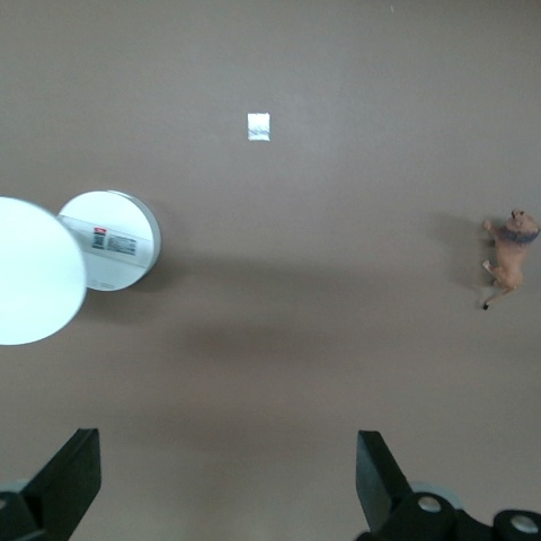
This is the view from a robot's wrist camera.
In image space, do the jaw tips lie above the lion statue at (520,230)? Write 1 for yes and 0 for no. 0.
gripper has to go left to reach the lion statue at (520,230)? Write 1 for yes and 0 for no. 0
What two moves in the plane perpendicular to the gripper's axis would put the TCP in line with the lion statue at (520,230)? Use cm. You'd move 29.4 centimetres right and 8.4 centimetres up.
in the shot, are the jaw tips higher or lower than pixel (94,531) The jaw tips are higher in the shot.
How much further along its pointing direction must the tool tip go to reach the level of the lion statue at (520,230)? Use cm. Looks like 31.3 centimetres.
